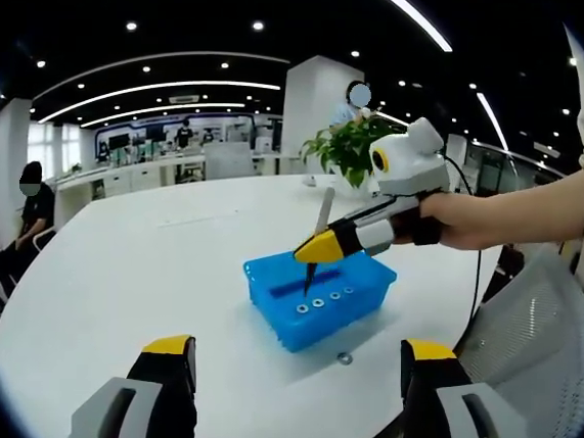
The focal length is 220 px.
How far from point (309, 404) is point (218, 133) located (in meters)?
5.276

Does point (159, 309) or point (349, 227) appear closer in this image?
point (349, 227)

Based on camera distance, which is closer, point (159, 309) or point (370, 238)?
point (370, 238)

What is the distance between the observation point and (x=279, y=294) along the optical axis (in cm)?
28.0

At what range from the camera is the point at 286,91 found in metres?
3.278

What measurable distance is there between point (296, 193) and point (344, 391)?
29.62 inches

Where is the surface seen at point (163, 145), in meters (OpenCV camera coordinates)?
(-3.030, -1.783, 4.214)

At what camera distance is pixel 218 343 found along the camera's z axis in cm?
19.9

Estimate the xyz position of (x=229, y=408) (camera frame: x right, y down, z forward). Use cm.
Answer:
(-5.8, 16.4, 12.7)

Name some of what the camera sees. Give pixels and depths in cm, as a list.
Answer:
- container (280,328): 19.2 cm
- stray washer (345,358): 18.8 cm

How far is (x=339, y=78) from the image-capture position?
2.758 meters

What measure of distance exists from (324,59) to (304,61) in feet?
1.314

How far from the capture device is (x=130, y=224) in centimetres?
49.6

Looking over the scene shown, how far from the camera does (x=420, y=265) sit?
0.373 m

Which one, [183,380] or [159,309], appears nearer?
[183,380]

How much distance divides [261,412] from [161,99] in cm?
577.9

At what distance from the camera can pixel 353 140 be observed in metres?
0.681

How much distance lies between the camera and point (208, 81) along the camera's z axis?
3647 mm
